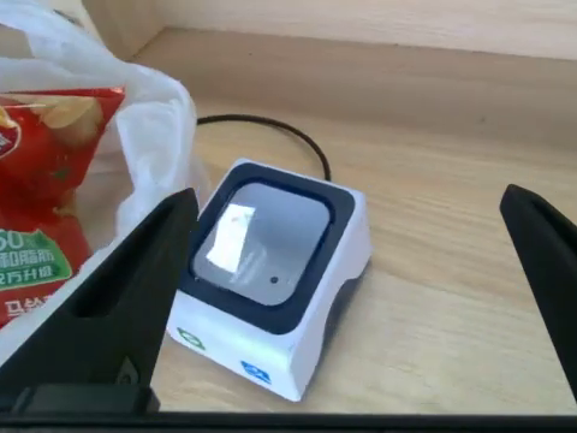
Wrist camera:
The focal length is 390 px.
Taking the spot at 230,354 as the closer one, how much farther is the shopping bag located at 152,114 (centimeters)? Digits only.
4.8
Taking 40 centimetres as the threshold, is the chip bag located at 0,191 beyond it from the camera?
no
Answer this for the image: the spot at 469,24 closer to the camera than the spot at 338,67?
yes
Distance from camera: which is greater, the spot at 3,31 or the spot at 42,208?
spot at 3,31
